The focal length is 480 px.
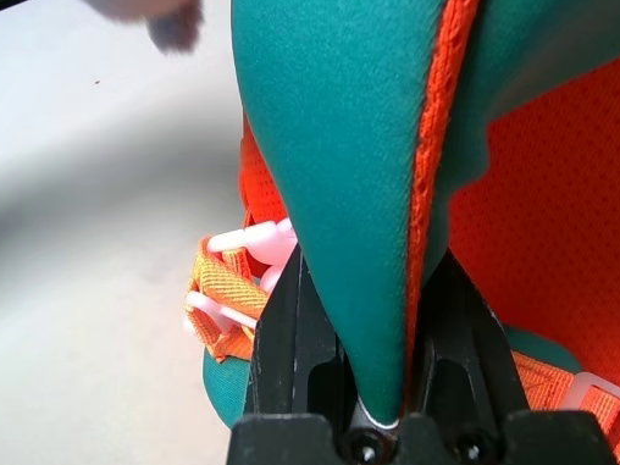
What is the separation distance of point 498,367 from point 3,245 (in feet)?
1.107

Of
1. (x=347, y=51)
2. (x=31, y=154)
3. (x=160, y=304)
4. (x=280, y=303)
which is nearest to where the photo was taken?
(x=347, y=51)

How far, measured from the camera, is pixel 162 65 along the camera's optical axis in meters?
0.445

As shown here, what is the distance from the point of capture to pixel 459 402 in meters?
0.074

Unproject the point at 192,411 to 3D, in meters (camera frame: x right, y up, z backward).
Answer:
(-0.054, -0.083, -0.229)

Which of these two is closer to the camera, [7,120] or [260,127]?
[260,127]

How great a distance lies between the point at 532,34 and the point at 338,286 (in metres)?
0.045

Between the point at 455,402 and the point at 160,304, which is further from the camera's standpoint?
the point at 160,304

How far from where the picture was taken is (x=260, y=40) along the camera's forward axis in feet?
0.225

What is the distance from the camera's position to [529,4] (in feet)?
0.173

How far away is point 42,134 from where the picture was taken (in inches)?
15.72

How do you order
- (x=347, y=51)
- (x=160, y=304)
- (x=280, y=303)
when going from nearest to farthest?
(x=347, y=51) → (x=280, y=303) → (x=160, y=304)

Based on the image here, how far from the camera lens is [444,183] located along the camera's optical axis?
0.233ft

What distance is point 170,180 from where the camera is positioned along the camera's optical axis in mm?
338

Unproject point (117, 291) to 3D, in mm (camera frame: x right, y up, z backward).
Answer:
(-110, -34, -282)

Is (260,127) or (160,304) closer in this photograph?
(260,127)

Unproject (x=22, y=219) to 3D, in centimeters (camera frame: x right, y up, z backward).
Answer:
(-19.7, 0.9, -33.5)

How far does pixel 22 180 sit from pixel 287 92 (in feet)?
1.195

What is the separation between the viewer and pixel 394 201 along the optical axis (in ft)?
0.219

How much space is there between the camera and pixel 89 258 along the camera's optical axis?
302 mm

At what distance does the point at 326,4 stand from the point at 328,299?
0.045 meters

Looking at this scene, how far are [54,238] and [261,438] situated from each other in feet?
0.990

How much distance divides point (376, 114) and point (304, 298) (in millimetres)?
39
